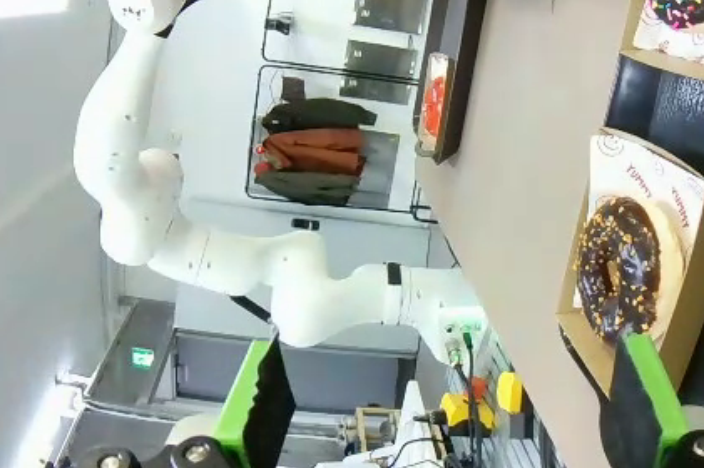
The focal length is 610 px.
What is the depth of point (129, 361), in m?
3.960
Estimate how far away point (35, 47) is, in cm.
244.6
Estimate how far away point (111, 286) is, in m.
3.976
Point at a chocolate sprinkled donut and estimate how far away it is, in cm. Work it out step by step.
Location: (619, 268)
Edges: (617, 198), (617, 333)
Apparent size = 333 - 198 = 135 px
True size: about 8.3 cm
Distance = focal length * true size / apparent size = 610 * 8.3 / 135 = 37.5 cm
